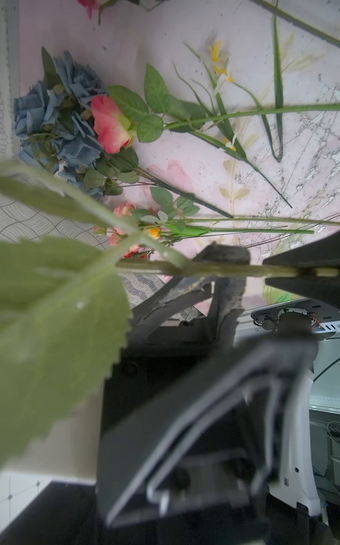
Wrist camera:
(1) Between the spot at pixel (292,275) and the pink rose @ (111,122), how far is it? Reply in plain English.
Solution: It's about 0.348m.
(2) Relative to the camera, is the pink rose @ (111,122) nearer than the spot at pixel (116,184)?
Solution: yes
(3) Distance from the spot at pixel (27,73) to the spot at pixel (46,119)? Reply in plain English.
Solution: I'd say 0.172m.
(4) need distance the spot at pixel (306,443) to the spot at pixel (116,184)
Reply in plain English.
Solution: They're about 0.587m apart.
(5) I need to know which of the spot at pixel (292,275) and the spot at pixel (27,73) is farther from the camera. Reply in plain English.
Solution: That's the spot at pixel (27,73).
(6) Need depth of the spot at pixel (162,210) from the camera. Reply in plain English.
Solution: Close to 0.426m.
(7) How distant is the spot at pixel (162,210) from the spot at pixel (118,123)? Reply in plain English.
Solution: It's about 0.170m.
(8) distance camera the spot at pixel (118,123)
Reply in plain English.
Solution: Somewhere near 0.297m.
